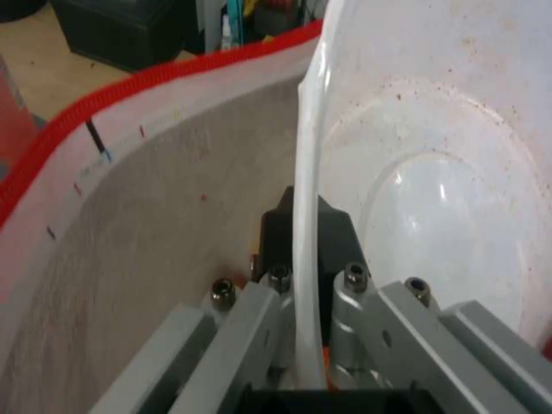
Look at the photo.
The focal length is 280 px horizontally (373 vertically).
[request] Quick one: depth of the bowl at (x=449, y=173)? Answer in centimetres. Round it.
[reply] 18 cm.
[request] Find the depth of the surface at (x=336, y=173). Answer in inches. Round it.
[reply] 7 in.
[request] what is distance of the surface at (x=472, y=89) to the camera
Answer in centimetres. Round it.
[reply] 18 cm.
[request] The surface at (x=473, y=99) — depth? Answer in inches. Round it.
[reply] 7 in.
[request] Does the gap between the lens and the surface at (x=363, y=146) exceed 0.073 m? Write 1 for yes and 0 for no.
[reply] 1
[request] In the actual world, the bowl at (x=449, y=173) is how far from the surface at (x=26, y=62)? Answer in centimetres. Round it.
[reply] 74 cm.
